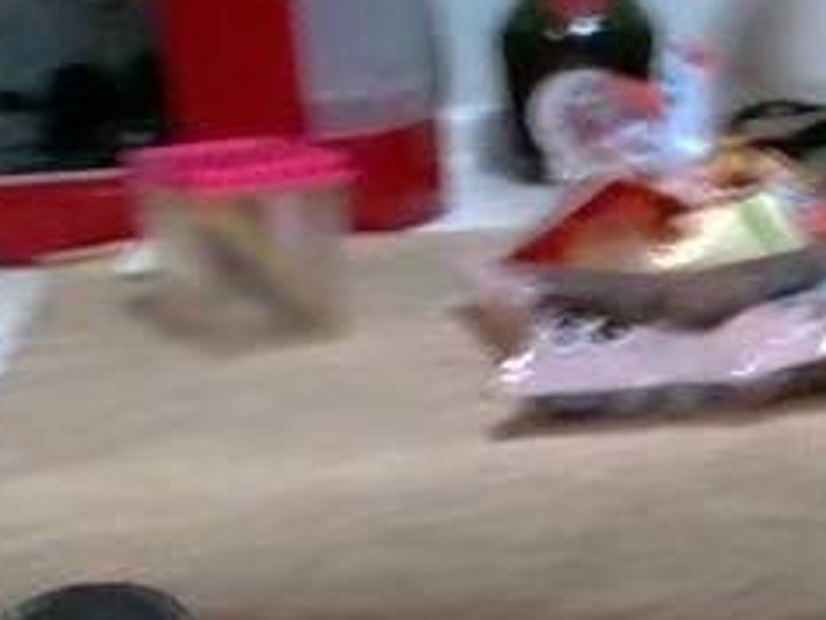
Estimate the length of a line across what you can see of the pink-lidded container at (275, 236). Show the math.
Real size: about 7.7 cm
Opposite edges: (148, 236), (344, 236)
Size in the image = 344 - 148 = 196 px
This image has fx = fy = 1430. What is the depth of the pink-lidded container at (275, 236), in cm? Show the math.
Distance from the camera = focal length * real size / size in the image = 1430 * 7.7 / 196 = 56.2 cm
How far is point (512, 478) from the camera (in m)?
0.415
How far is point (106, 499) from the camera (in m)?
0.400
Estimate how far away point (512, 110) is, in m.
0.862
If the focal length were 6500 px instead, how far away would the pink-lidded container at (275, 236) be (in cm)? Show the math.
Distance from the camera = focal length * real size / size in the image = 6500 * 7.7 / 196 = 255.4 cm
